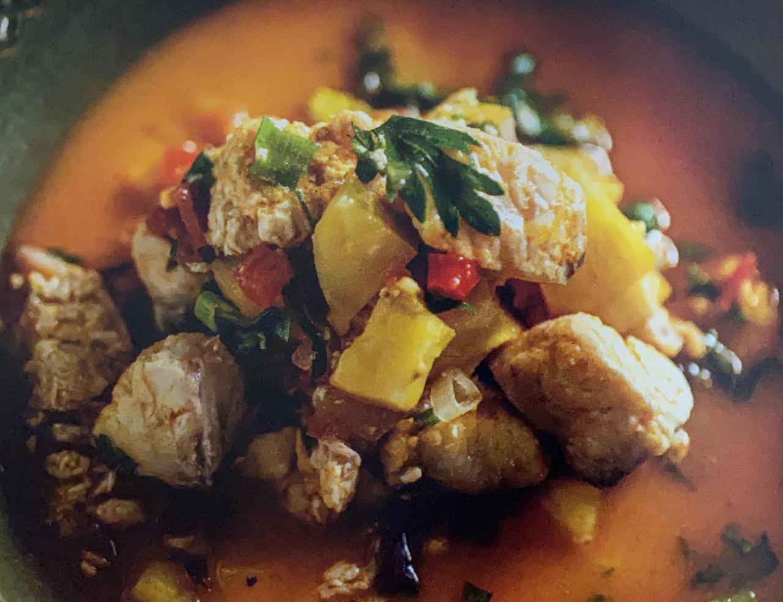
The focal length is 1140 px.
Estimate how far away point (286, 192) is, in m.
0.227
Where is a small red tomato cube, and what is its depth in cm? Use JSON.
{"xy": [263, 275], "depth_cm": 22.8}
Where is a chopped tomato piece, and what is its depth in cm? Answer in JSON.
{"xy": [192, 212], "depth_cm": 24.0}
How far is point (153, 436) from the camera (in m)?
0.229
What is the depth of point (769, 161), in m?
0.267
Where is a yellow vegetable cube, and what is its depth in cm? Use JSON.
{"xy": [601, 250], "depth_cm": 23.5}
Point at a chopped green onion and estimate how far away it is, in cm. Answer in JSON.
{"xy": [281, 154], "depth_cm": 23.0}
